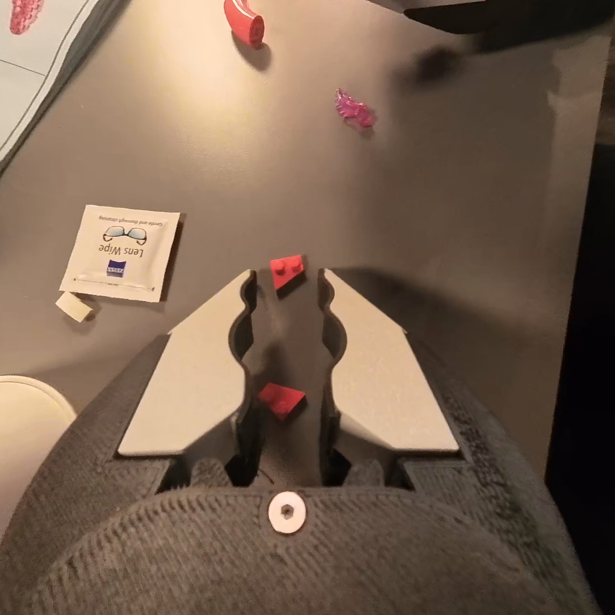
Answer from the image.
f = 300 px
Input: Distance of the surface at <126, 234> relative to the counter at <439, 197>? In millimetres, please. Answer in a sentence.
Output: The direct distance between the counter at <439, 197> and the surface at <126, 234> works out to 167 millimetres.
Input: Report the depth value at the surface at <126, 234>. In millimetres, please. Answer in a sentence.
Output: Looking through the camera, the surface at <126, 234> is about 157 millimetres away.
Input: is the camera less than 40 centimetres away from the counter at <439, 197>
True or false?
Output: true
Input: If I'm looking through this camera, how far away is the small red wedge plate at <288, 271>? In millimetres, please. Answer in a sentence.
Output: In this image, the depth of the small red wedge plate at <288, 271> is roughly 153 millimetres.
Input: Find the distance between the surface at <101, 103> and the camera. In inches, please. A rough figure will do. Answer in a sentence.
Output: The estimated depth of the surface at <101, 103> from the camera is 7 inches.
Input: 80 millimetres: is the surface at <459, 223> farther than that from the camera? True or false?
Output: true
